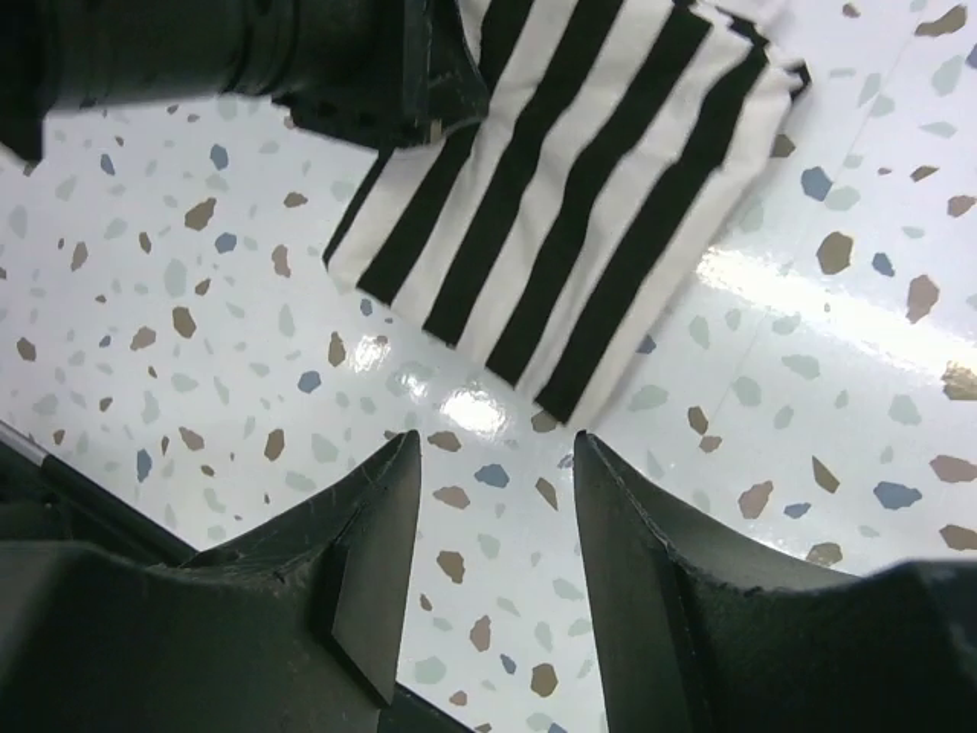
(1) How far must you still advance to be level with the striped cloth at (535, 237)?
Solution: In the gripper's forward direction, the gap from the tips to the striped cloth measures 16.6 cm.
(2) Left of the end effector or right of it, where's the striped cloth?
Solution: To reach the striped cloth, the hand has to go right.
